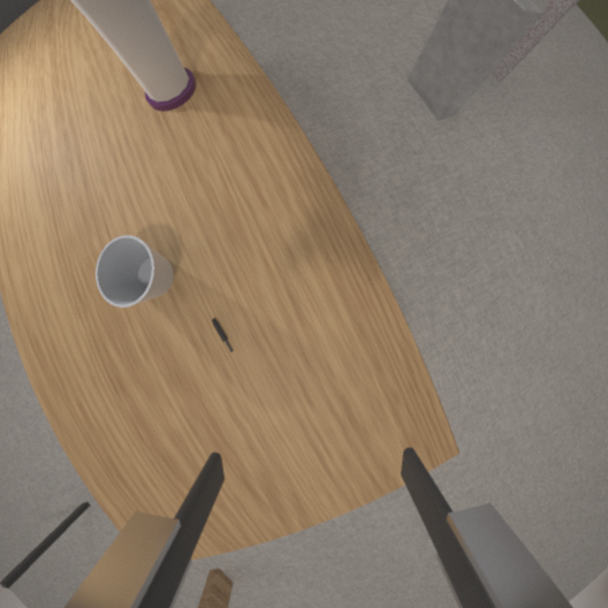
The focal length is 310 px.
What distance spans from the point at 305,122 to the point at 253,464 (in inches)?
55.32

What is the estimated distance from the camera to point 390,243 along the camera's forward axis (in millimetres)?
1316

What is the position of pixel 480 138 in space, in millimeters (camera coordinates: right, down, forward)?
(941, -880, 1319)

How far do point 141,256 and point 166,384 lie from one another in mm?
191

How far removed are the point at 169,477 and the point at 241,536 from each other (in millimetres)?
162

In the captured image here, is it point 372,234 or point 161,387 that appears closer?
point 161,387

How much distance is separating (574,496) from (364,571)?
1.65 meters

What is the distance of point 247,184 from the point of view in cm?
42.3

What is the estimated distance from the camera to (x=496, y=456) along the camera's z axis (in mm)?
1343

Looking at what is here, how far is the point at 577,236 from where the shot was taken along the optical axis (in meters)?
1.34

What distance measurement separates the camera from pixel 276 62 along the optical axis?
4.246 ft

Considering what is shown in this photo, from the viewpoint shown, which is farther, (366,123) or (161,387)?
(366,123)

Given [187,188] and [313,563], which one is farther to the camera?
[313,563]

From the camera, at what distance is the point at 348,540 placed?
133.3 centimetres

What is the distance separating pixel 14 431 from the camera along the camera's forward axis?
50.72 inches

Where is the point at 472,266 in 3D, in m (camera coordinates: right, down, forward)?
(0.798, -0.178, 1.325)

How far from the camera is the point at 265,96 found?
42.1cm
